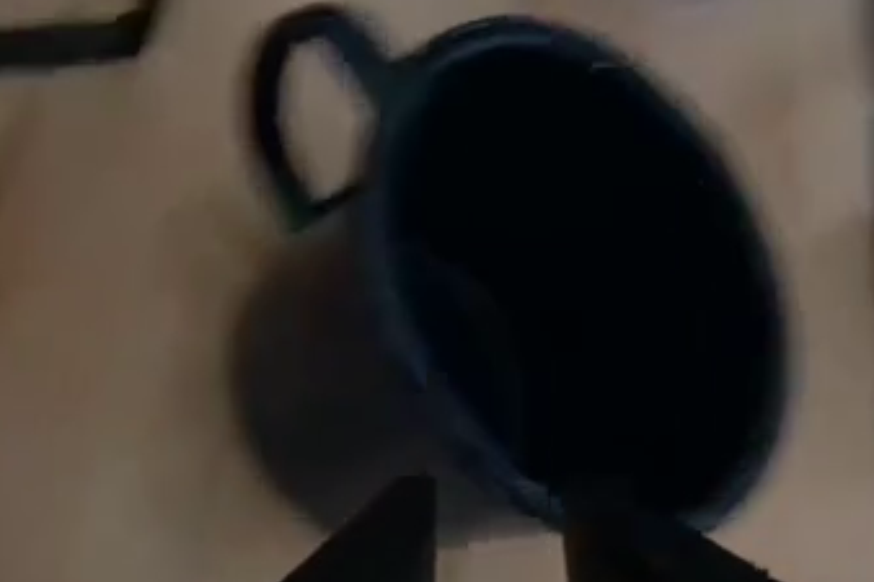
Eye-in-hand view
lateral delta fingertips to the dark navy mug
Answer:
Estimate: 0.025 m right.
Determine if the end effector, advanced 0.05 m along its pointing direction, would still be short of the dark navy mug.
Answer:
Yes.
